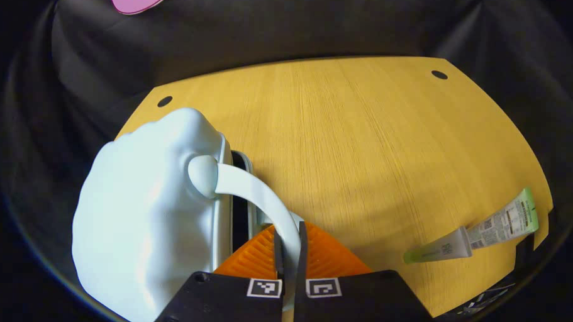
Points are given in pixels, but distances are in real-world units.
Distance of the point at (409, 152) relative to the point at (177, 88)?
~680 millimetres

which is deeper the point at (234, 270) or the point at (423, 205)
The point at (423, 205)

How far back from the lens is the point at (369, 82)?
~430 millimetres

which is deeper the point at (177, 88) or the point at (385, 61)
The point at (177, 88)

between the point at (208, 35) and the point at (409, 152) which is further from camera
The point at (208, 35)

In three-dimensional space, how far apart are the point at (208, 35) and the point at (369, 82)?
~477 millimetres

I'd like to know the distance between the point at (385, 61) and the point at (234, 270).
~650 millimetres

